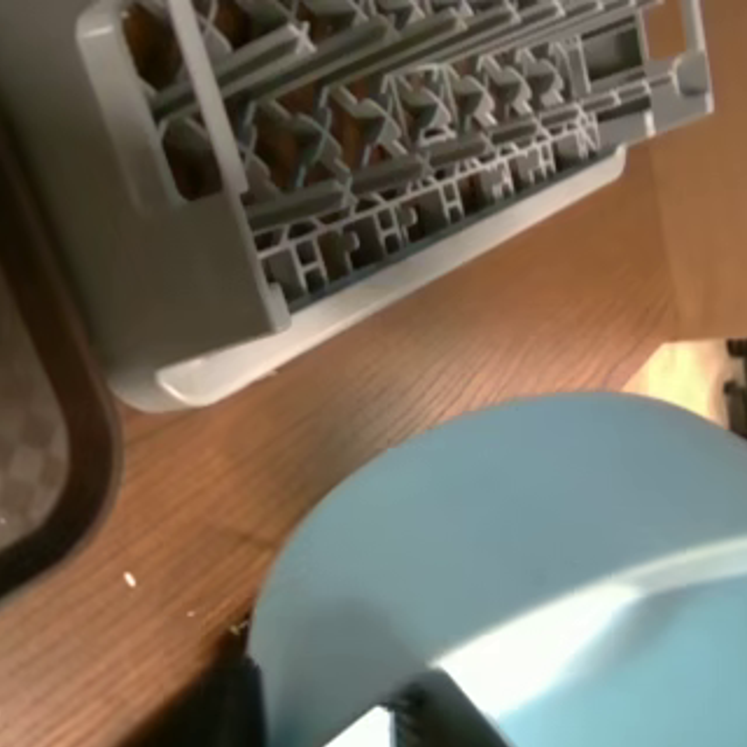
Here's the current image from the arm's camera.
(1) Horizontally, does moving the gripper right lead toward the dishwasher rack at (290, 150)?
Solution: no
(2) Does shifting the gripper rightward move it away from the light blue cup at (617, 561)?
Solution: no
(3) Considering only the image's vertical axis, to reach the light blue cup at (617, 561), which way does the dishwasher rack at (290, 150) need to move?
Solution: down
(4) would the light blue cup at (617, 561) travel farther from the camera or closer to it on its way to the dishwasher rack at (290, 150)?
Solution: farther
